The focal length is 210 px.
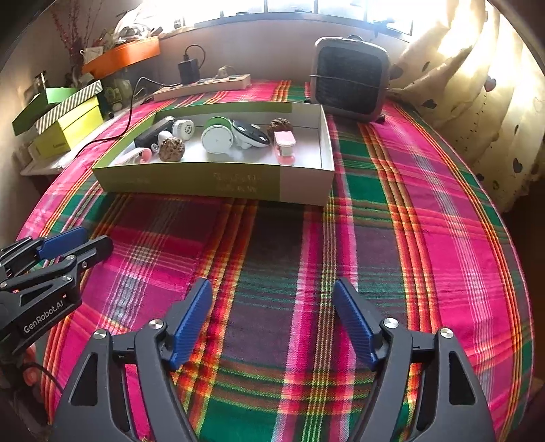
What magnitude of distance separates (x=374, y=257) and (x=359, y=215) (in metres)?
0.039

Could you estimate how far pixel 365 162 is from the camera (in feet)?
0.677

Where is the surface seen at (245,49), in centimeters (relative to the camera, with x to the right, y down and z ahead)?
(-7.4, -52.5, 44.2)

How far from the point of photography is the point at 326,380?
0.290ft

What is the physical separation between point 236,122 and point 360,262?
0.181 meters

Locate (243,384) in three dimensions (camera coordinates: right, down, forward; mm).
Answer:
(-15, 83, 88)

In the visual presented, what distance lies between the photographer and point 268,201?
0.552ft

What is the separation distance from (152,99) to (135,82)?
0.400ft

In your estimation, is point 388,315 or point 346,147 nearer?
point 388,315

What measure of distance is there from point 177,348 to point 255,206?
0.122 meters

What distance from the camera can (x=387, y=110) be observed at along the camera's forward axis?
346 mm

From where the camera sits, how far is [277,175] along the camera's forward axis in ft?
0.471

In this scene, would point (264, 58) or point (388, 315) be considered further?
point (264, 58)

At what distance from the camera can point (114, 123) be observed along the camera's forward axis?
0.358 m

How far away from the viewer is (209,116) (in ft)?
0.821

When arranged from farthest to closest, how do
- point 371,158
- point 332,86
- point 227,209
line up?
point 332,86, point 371,158, point 227,209

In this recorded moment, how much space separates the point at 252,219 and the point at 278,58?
22.11 inches

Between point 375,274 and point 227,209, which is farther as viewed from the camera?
point 227,209

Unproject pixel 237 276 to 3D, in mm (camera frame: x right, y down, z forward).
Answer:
(-21, 30, 130)

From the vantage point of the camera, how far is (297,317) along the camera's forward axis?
4.43 inches

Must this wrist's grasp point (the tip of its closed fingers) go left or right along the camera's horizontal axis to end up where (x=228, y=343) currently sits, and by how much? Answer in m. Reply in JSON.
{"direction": "left", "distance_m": 0.025}

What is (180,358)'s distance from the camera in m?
0.062

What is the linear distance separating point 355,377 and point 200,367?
0.086 meters

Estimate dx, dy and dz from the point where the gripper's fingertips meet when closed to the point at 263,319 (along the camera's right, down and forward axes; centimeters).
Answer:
(-0.5, 1.6, -1.7)

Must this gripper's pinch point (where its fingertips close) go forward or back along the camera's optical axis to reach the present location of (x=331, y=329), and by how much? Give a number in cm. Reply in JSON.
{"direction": "back", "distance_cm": 2.2}

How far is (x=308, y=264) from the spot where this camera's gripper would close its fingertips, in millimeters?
27

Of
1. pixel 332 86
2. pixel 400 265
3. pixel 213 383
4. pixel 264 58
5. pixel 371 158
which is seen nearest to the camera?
pixel 213 383
